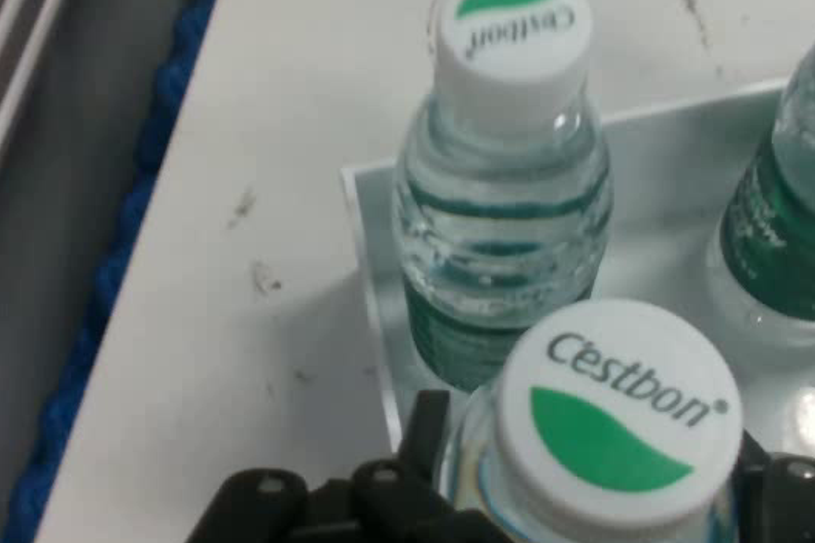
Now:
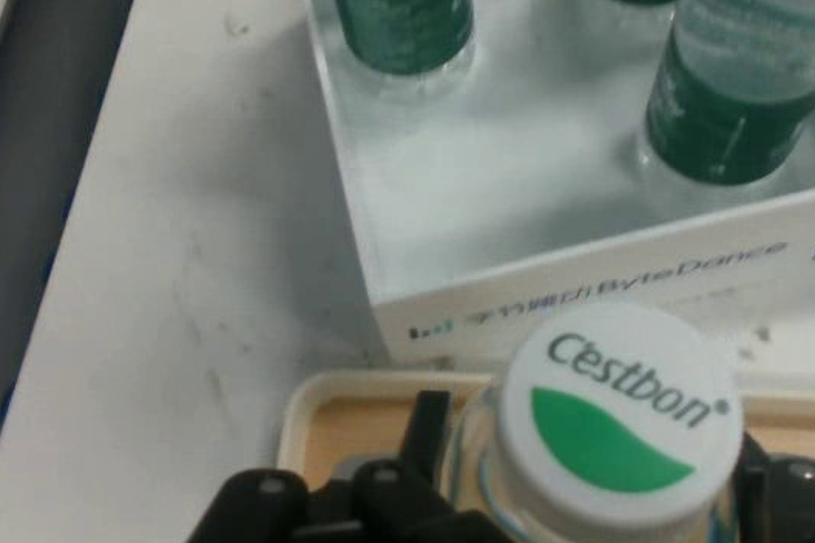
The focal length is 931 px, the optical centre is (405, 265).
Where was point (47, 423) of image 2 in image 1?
out of view
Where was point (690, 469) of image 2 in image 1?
moved
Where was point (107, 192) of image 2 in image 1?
[86, 507]
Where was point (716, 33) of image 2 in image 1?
out of view
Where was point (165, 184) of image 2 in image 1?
[164, 501]
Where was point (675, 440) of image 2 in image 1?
moved
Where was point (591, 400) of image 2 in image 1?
moved
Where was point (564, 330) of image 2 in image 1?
moved
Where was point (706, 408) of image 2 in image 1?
moved
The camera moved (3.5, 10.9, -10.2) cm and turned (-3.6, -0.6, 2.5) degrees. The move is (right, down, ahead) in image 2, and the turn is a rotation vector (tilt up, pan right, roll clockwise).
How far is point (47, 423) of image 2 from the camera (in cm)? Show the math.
In image 1: out of view, so can't triangulate
Depth by eye ~ 41.5 cm
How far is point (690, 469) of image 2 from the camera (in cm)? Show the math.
In image 1: it moved, so can't triangulate
Depth by eye ~ 13.1 cm
